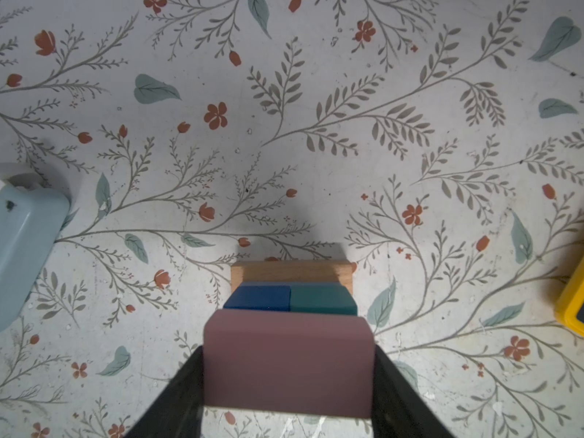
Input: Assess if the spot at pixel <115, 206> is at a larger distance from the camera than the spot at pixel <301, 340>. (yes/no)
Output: Yes
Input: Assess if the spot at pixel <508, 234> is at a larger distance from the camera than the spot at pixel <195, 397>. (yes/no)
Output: Yes
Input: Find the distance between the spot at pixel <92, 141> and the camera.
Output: 16.5 cm
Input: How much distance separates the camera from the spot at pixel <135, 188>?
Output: 16.6 cm
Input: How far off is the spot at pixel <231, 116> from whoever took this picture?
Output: 16.2 cm
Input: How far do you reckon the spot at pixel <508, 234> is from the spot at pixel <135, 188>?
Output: 24.7 cm
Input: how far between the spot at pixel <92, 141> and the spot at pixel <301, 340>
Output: 18.4 cm
